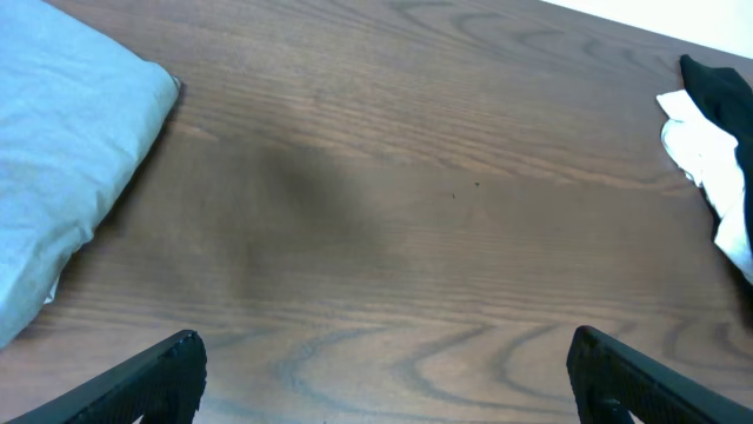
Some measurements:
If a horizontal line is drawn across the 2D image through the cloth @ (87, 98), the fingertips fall below it.
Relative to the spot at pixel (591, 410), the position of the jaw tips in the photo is higher.
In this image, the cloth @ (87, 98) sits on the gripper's left.
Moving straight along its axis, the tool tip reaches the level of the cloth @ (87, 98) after 9.3 inches.
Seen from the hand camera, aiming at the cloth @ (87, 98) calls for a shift up.
